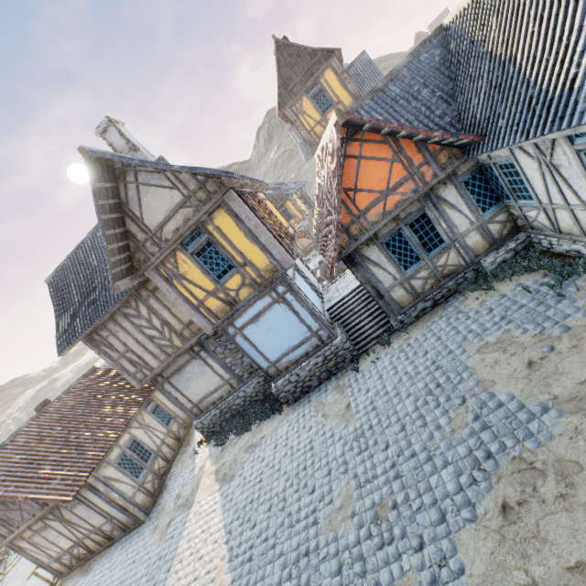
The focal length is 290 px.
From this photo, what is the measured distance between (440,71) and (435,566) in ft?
38.4

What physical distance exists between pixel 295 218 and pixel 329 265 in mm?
23964

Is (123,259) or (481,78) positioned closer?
(481,78)

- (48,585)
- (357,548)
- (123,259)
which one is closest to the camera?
(357,548)

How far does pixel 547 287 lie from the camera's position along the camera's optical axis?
7.10m

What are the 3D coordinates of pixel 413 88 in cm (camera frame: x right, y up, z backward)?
(367, 623, -892)

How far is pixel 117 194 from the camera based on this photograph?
348 inches

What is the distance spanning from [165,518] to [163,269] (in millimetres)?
9323

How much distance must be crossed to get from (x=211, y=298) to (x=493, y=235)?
30.1 ft

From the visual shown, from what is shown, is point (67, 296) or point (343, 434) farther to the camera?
point (67, 296)

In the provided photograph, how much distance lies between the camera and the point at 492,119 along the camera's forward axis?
670 centimetres

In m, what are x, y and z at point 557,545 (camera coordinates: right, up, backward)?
(3.48, -3.33, -3.87)

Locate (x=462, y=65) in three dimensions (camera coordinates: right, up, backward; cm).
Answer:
(459, 615, -793)

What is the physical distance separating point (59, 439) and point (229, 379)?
7.59 meters

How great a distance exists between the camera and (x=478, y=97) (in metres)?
7.23

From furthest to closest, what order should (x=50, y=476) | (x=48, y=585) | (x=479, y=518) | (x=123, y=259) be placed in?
(x=48, y=585), (x=50, y=476), (x=123, y=259), (x=479, y=518)

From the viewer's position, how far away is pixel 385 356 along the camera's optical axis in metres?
9.33

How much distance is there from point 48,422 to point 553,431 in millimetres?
17980

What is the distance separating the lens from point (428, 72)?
8.79 meters

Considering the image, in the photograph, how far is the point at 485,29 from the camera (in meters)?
6.93

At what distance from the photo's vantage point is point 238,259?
9570 mm

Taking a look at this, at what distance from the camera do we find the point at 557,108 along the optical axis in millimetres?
4996

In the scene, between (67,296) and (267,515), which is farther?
(67,296)
